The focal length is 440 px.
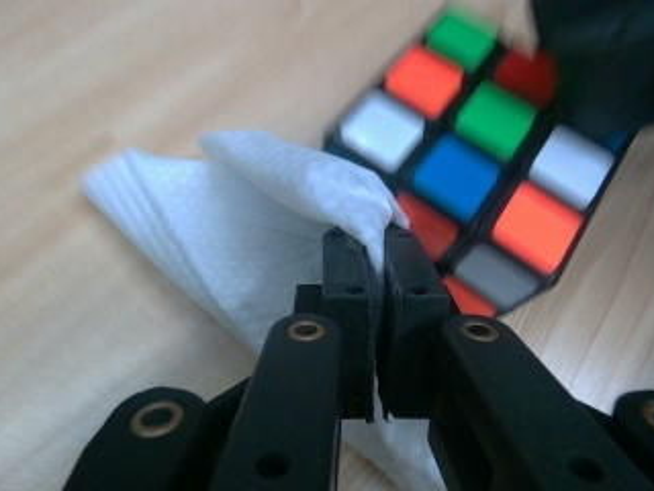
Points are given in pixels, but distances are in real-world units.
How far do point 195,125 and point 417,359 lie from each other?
0.121 meters

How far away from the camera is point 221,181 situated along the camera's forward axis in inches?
4.78

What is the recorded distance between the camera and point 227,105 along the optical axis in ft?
0.532

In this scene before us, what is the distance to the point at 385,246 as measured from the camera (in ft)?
0.282

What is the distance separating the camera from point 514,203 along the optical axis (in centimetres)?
9.1

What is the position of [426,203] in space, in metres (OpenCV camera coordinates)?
(0.020, -0.008, 0.087)

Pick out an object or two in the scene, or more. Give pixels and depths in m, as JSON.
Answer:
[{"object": "cube", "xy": [485, 174], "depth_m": 0.094}, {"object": "folded white tissue", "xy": [229, 224], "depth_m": 0.117}]

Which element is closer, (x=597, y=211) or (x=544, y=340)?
(x=544, y=340)

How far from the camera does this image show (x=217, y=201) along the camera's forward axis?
4.71 inches

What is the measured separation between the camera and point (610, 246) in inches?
6.04

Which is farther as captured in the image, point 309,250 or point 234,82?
point 234,82

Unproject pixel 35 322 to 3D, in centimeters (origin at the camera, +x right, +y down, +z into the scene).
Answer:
(-8.4, 2.2, 12.5)

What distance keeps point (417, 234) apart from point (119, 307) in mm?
91

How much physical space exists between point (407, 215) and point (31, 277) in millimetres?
114

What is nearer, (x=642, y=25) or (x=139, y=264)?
(x=642, y=25)

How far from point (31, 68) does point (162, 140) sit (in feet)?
0.195

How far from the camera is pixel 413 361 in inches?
2.88

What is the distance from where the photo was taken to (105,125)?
0.505 ft
